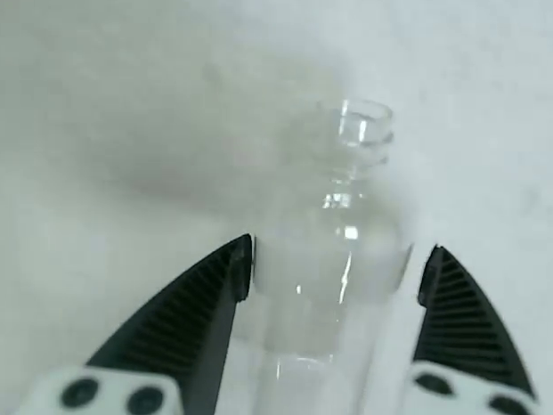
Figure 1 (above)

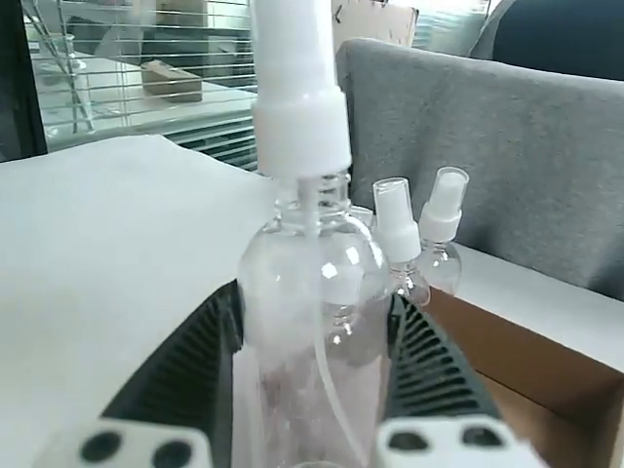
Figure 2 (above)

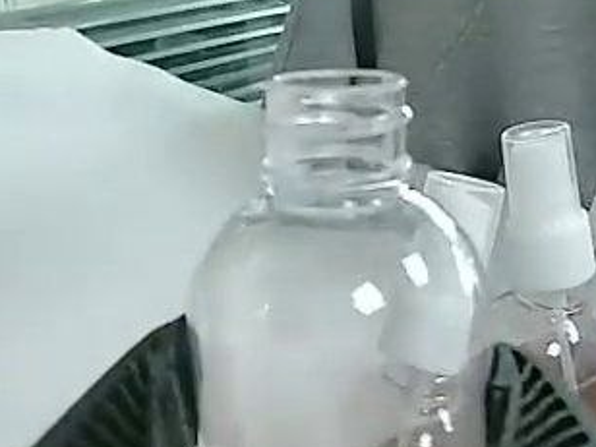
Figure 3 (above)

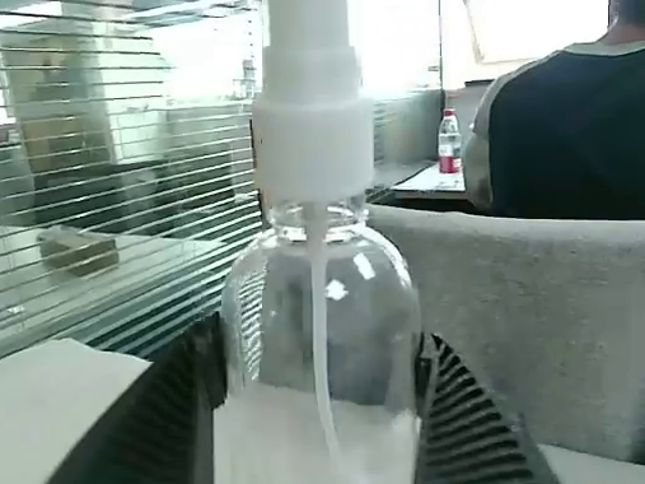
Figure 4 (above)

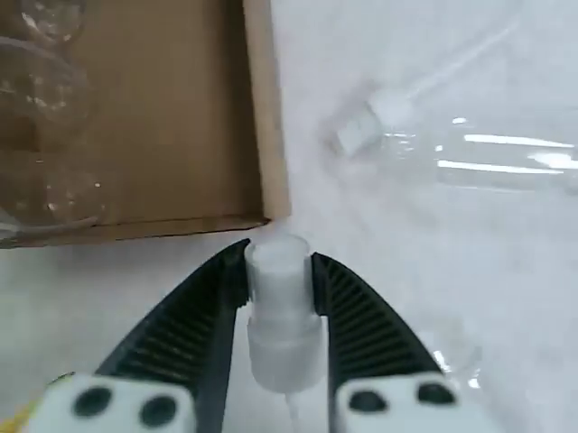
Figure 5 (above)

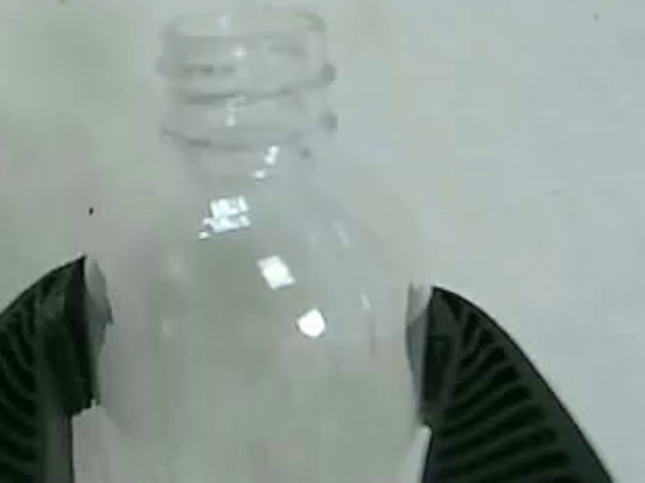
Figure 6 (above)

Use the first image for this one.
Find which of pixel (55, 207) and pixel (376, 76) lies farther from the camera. pixel (55, 207)
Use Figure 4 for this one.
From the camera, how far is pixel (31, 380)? about 26 in
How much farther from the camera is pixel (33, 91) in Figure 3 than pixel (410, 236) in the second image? 14 in
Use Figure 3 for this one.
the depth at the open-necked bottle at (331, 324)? about 5 in
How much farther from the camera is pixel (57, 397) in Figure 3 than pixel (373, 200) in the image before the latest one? 4 in
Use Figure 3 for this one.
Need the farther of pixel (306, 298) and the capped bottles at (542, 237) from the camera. the capped bottles at (542, 237)
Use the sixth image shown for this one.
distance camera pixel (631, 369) about 7 in
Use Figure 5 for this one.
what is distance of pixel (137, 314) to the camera about 10 in
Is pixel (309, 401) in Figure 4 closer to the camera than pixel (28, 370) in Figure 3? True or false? true
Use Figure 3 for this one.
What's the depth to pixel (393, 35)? about 21 in
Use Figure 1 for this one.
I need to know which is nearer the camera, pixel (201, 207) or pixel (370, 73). pixel (370, 73)
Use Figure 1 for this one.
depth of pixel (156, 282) about 7 in
